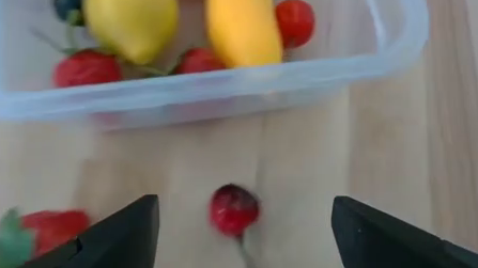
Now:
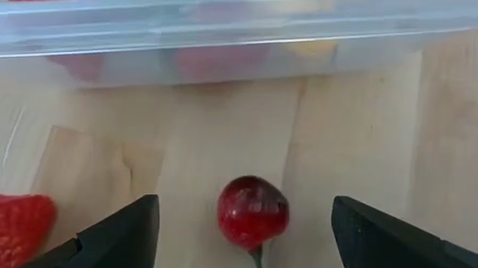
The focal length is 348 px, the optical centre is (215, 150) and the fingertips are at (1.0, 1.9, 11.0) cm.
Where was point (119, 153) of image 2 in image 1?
[135, 175]
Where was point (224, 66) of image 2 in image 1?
[207, 110]
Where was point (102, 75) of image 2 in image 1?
[123, 121]
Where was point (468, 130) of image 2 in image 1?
[384, 141]
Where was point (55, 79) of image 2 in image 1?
[89, 126]
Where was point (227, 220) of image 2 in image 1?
[216, 217]
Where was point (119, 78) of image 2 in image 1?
[135, 121]
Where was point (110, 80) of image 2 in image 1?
[129, 123]
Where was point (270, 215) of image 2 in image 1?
[246, 211]
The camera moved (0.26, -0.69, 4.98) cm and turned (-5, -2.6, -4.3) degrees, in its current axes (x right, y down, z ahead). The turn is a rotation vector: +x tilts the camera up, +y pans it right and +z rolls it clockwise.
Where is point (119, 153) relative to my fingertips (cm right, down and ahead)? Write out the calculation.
Match in image 1: (135, 175)
Lens distortion: small
Corrected for the turn = (135, 175) rotated by (5, 2.6, 4.3) degrees = (151, 139)
Parallax in x = 151 − 119 = 32 px
Pixels from centre = 151 − 215 = -64 px
Depth = (focal length × move right − pixels from centre × move ahead) / parallax = (348 × 0.26 − (-64) × 4.98) / 32 = (90.48 − (-318.72)) / 32 = 409.2 / 32 = 12.8 cm
Right of the camera = (x − centre x) × depth / focal length = (119 − 215) × 12.8 / 348 = -3.5 cm
Down from the camera = (y − centre y) × depth / focal length = (153 − 150) × 12.8 / 348 = 0.1 cm
From the fingertips = (right, down, depth) − fingertips = (-3.5, 0.1, 12.8) − (1.0, 1.9, 11.0) = (-4.5, -1.8, 1.8) cm
Between the fingers? no
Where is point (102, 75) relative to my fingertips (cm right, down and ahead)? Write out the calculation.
Match in image 1: (123, 121)
Lens distortion: small
Corrected for the turn = (123, 121) rotated by (5, 2.6, 4.3) degrees = (142, 84)
Parallax in x = 142 − 102 = 40 px
Pixels from centre = 142 − 215 = -73 px
Depth = (focal length × move right − pixels from centre × move ahead) / parallax = (348 × 0.26 − (-73) × 4.98) / 40 = (90.48 − (-363.54)) / 40 = 454.02 / 40 = 11.4 cm
Right of the camera = (x − centre x) × depth / focal length = (102 − 215) × 11.4 / 348 = -3.7 cm
Down from the camera = (y − centre y) × depth / focal length = (75 − 150) × 11.4 / 348 = -2.5 cm
From the fingertips = (right, down, depth) − fingertips = (-3.7, -2.5, 11.4) − (1.0, 1.9, 11.0) = (-4.7, -4.4, 0.4) cm
Between the fingers? no
